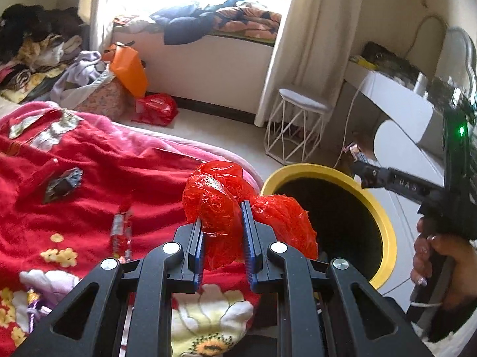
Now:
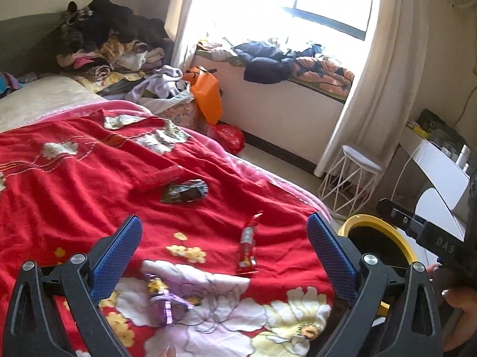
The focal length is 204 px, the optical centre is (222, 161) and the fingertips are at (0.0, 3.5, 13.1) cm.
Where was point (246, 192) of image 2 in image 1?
[123, 168]
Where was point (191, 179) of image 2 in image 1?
[68, 169]
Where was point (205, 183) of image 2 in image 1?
[81, 170]
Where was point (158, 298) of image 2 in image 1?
[27, 311]
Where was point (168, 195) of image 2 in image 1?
[47, 194]
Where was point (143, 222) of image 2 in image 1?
[26, 230]
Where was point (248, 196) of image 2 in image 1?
[125, 174]
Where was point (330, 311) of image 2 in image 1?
[253, 308]
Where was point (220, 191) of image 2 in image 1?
[98, 175]
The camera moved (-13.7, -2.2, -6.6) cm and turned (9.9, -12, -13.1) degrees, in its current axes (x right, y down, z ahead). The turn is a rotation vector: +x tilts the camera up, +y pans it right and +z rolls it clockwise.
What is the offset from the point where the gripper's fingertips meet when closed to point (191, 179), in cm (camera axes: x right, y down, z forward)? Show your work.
Same point in image 1: (68, 169)
Lens distortion: too large to triangulate
Depth ≈ 37.7 cm
Right of the camera = (x - centre x) × depth / focal length = (191 - 222) × 37.7 / 204 = -5.7 cm
Down from the camera = (y - centre y) × depth / focal length = (179 - 161) × 37.7 / 204 = 3.3 cm
From the fingertips = (right, down, depth) - fingertips = (-5.7, 3.3, 37.7) - (0.0, 3.5, 13.1) = (-5.7, -0.2, 24.6) cm
Between the fingers? no
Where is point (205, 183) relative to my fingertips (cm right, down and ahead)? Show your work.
Same point in image 1: (81, 170)
Lens distortion: too large to triangulate
Depth ≈ 37.1 cm
Right of the camera = (x - centre x) × depth / focal length = (205 - 222) × 37.1 / 204 = -3.1 cm
Down from the camera = (y - centre y) × depth / focal length = (183 - 161) × 37.1 / 204 = 4.0 cm
From the fingertips = (right, down, depth) - fingertips = (-3.1, 4.0, 37.1) - (0.0, 3.5, 13.1) = (-3.1, 0.5, 24.0) cm
Between the fingers? no
